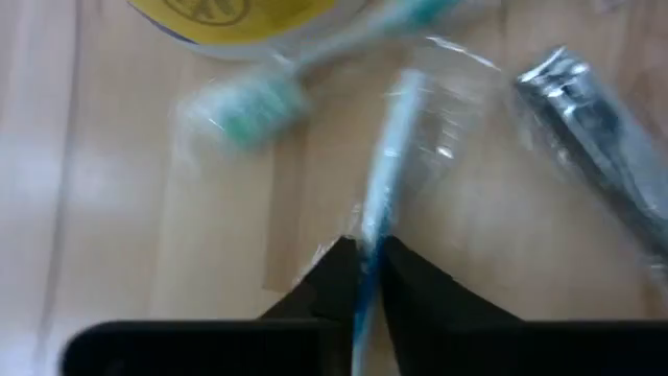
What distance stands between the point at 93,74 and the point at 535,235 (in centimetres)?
17.1

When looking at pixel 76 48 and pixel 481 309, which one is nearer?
pixel 481 309

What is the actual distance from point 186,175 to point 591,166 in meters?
0.129

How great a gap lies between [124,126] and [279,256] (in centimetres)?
7.9

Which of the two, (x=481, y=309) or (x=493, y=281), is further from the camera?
(x=493, y=281)

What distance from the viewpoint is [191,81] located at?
0.125m

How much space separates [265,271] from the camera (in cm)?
11.5

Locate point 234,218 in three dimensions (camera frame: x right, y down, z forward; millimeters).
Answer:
(-36, 10, 118)

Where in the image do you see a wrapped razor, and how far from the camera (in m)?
(595, 115), 0.095 m

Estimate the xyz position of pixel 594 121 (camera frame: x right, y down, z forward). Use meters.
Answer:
(0.073, -0.020, 0.095)

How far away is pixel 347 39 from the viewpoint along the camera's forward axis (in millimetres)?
110

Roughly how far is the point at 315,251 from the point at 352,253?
23 mm

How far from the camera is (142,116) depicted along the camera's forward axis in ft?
0.420

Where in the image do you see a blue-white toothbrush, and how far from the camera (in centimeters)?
[388, 157], 10.4 centimeters

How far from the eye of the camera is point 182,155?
4.86 inches

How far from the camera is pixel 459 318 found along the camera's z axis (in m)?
0.059

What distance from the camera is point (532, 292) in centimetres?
9.8

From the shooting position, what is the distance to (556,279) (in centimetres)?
9.8

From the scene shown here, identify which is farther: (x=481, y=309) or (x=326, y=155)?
(x=326, y=155)
